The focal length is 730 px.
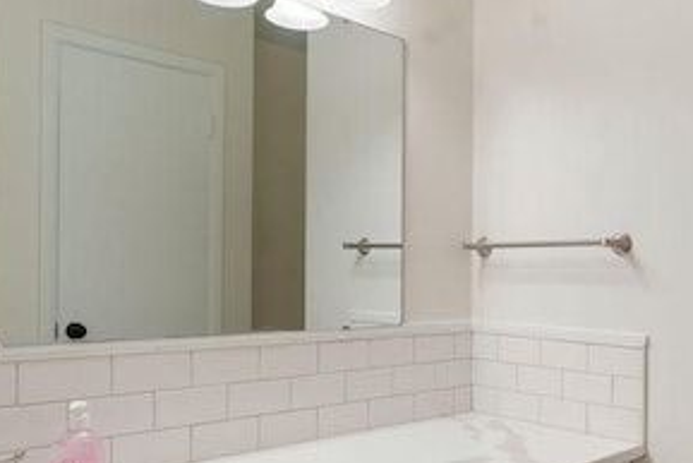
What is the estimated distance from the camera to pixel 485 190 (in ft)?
6.64

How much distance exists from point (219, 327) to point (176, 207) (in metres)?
0.26

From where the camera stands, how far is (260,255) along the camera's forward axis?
170 cm

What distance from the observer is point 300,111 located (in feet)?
5.82

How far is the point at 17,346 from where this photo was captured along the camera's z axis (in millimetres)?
1398

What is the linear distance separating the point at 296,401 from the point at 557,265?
72 cm

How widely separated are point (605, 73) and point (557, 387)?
80cm

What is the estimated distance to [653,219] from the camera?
159 centimetres

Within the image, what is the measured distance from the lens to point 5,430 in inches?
53.9

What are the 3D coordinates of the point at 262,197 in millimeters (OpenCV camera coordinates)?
(-173, -76, 1713)

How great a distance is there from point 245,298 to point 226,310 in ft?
0.16

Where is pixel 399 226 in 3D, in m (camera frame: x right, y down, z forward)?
(0.15, -0.01, 1.91)

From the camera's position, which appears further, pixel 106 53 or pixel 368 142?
pixel 368 142

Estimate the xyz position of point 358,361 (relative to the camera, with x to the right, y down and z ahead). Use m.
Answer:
(0.04, 0.32, 1.82)

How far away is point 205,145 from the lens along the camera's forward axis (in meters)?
1.64

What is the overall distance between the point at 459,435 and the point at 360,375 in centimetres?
28

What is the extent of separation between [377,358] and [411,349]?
0.10 metres

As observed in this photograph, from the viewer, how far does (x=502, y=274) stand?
1.96 metres

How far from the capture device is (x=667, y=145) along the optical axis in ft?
5.12

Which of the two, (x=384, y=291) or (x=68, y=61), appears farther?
(x=384, y=291)

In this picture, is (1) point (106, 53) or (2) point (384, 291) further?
(2) point (384, 291)
